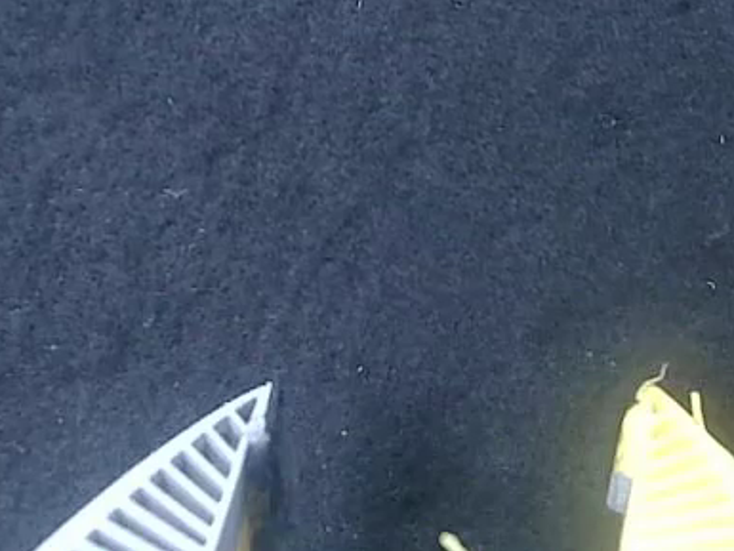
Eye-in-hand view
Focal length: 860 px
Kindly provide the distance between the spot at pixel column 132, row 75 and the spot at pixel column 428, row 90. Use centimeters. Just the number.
7.6
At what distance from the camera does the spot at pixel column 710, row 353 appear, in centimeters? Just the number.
19.2
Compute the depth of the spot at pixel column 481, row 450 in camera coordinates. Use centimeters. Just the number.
18.1
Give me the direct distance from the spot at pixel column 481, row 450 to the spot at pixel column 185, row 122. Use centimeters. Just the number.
10.8
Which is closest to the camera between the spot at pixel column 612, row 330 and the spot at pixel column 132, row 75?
spot at pixel column 612, row 330
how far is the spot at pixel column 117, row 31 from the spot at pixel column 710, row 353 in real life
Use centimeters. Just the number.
16.8
